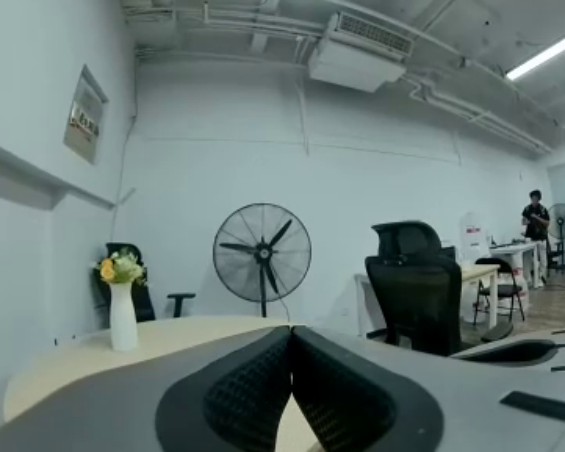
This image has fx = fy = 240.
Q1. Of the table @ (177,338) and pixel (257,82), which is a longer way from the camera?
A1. pixel (257,82)

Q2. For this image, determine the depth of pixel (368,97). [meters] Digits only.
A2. 2.793

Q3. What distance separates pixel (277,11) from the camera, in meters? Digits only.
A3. 1.792

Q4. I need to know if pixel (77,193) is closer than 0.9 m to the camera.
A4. No

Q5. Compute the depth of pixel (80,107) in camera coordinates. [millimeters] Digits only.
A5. 1180

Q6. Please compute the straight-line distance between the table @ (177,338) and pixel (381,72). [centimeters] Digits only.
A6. 298.9

